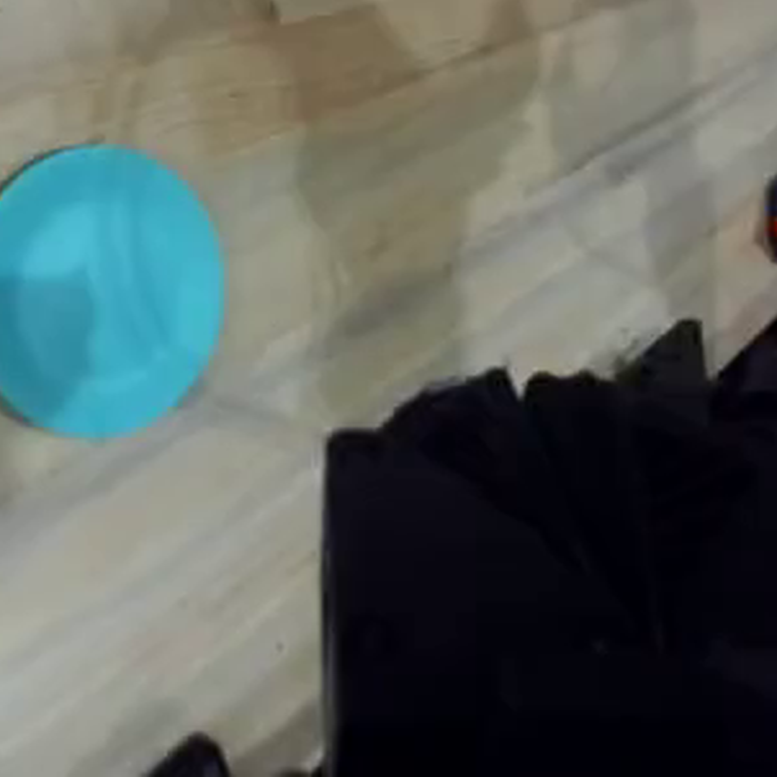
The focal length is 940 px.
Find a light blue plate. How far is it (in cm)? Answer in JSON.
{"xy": [96, 261], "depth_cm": 37.3}
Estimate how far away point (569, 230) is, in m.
0.61
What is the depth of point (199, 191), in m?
0.41
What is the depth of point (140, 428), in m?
0.40
